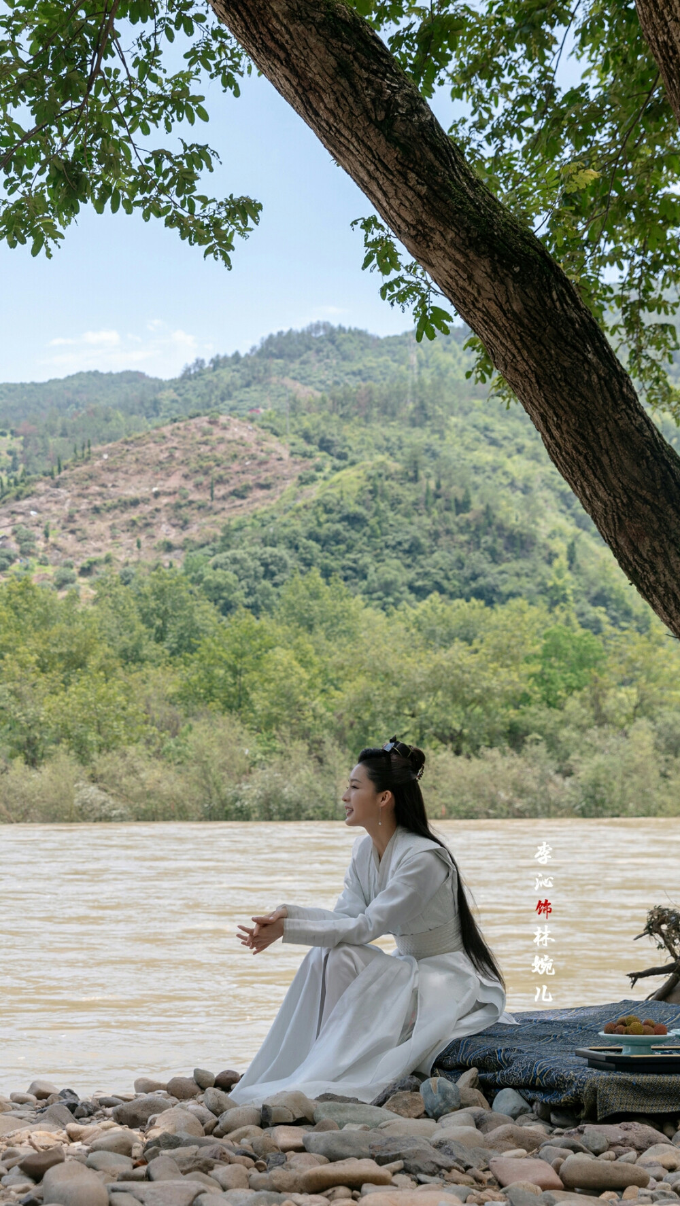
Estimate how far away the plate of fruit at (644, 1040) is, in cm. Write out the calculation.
Opposite edges: (598, 1037), (679, 1037)
Physical size ≈ 23.3 cm
Apparent size = 679 - 598 = 81 px
Focal length ≈ 1130 px
Depth = focal length * physical size / apparent size = 1130 * 23.3 / 81 = 325.0 cm
